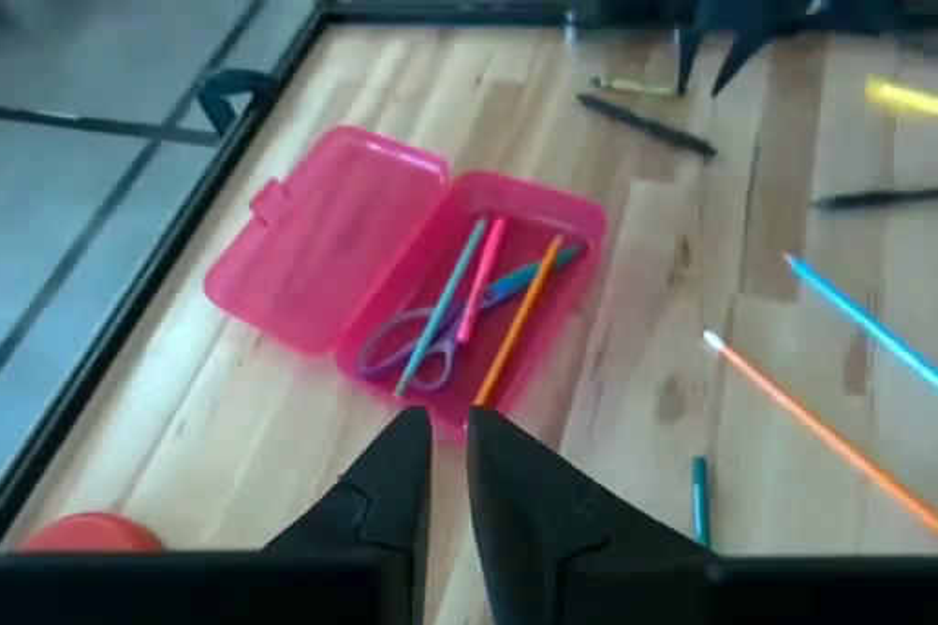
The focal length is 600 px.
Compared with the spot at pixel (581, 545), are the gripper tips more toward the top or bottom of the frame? The gripper tips are nearer the top of the frame than the spot at pixel (581, 545).
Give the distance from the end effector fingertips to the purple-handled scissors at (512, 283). That's about 15.0 inches.
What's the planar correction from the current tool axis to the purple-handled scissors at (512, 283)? To line the gripper up with the purple-handled scissors at (512, 283) in its own frame, it should move 3.1 inches to the right and 2.7 inches down.
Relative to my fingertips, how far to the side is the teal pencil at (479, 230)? For the teal pencil at (479, 230): 2.3 inches to the right.
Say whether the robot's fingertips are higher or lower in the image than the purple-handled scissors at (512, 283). In the image, the robot's fingertips appear lower than the purple-handled scissors at (512, 283).
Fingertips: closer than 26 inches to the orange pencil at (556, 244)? Yes.
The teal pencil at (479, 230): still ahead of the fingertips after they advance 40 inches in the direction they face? No.
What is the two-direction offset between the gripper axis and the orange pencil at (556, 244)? The in-plane displacement from the gripper axis to the orange pencil at (556, 244) amounts to 4.6 inches to the right and 1.6 inches down.
